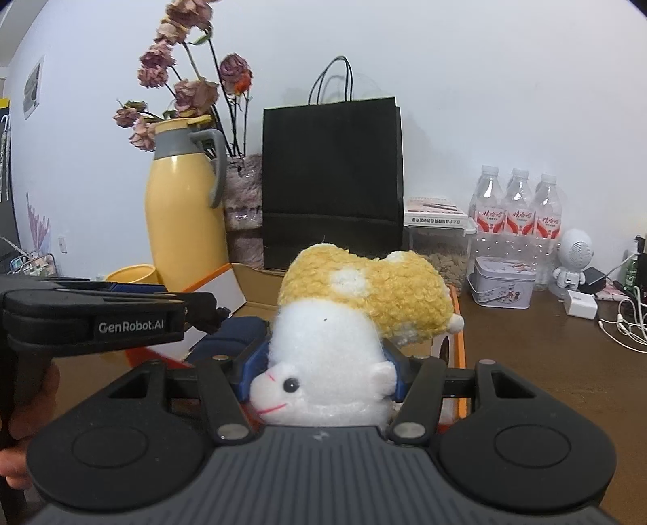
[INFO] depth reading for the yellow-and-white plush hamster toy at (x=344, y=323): 11.9 centimetres
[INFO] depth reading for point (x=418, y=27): 42.8 centimetres
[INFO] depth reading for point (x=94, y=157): 84.1 centimetres
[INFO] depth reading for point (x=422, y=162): 53.3 centimetres
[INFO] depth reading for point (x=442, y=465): 4.4 centimetres
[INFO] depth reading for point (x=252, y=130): 61.7 centimetres
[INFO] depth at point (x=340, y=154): 47.6 centimetres
